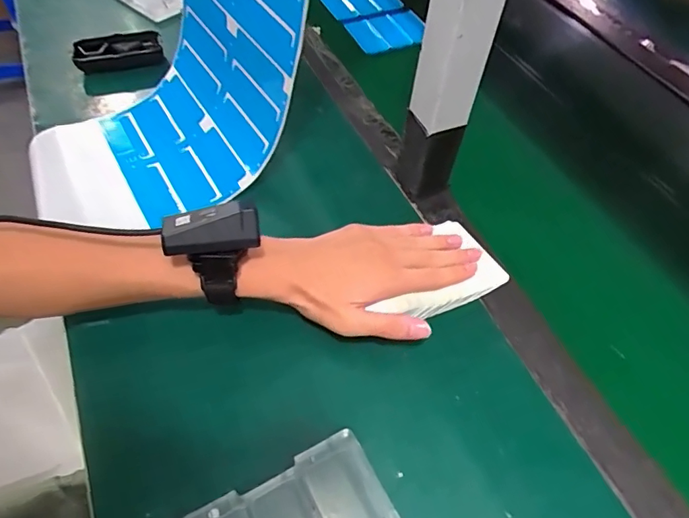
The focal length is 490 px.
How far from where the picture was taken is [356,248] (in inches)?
16.36

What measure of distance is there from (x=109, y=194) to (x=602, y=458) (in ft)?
2.059

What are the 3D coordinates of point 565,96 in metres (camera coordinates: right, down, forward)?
(0.508, -0.372, 1.131)

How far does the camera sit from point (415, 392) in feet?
1.293

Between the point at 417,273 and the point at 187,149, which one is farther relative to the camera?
the point at 187,149

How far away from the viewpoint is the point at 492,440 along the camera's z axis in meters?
0.380

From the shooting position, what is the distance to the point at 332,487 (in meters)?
0.343

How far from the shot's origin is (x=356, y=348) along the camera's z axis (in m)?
0.407

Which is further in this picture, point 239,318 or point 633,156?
point 633,156

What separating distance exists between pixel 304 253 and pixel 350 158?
222mm

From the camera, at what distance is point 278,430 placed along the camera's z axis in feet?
1.235

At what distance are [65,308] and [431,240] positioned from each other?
0.304 metres

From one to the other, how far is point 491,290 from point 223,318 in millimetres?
239

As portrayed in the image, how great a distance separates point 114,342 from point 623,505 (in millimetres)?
411

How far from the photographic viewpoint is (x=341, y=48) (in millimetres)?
706

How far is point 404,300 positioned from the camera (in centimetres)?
41.8

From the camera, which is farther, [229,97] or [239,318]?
[229,97]

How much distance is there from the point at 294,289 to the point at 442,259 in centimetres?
13.8

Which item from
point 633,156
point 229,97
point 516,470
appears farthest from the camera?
point 633,156

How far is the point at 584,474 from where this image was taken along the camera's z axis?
1.202 ft

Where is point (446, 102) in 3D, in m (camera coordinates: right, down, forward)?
(0.087, -0.134, 0.422)

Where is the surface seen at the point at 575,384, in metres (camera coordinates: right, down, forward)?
(0.194, 0.105, 0.415)

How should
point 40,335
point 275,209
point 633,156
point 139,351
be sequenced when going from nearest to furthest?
1. point 139,351
2. point 275,209
3. point 40,335
4. point 633,156
